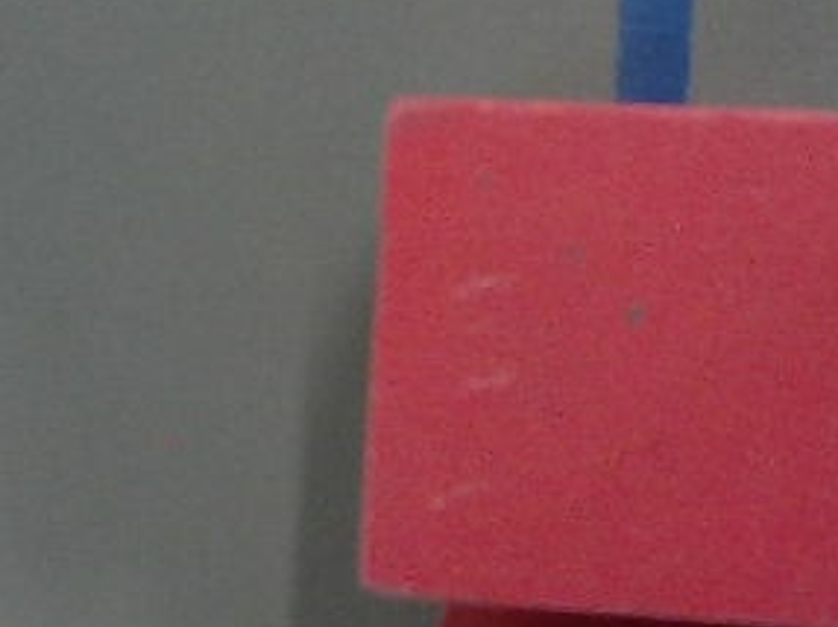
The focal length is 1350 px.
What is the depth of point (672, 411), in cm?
13.2
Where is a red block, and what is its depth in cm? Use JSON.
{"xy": [634, 364], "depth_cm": 13.2}
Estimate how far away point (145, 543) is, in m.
0.19
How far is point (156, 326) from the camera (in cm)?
18.8
